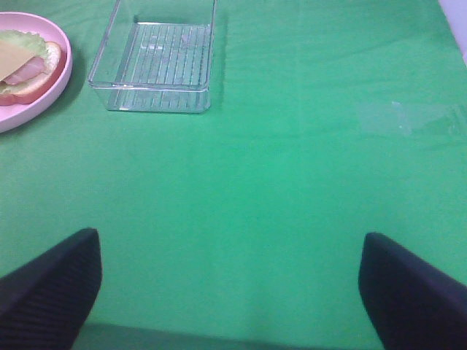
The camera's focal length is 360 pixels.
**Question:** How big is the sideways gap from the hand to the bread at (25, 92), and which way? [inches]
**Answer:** left by 9.0

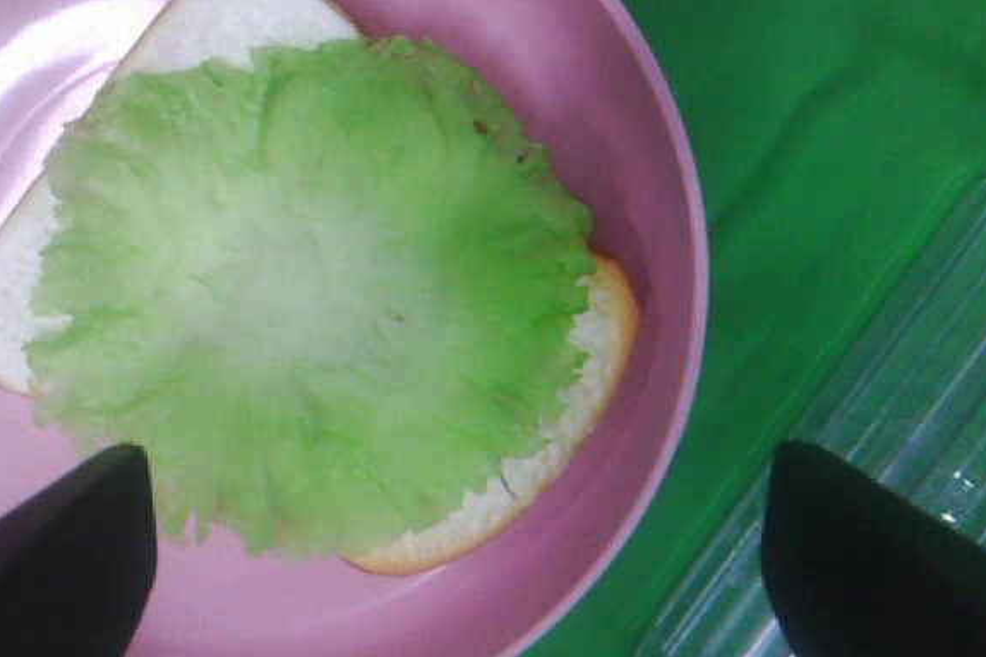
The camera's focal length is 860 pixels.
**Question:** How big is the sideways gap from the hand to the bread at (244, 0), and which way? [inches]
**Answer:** left by 1.5

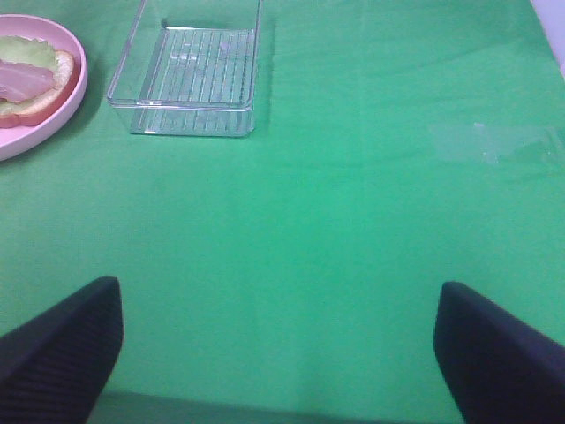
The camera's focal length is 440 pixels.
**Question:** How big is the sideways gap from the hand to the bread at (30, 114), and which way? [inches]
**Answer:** left by 9.0

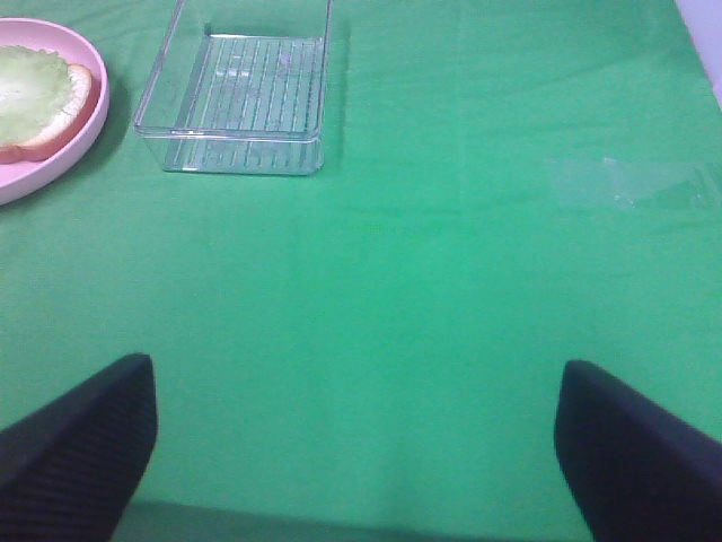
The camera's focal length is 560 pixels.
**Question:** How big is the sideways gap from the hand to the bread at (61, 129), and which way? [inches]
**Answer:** left by 8.5

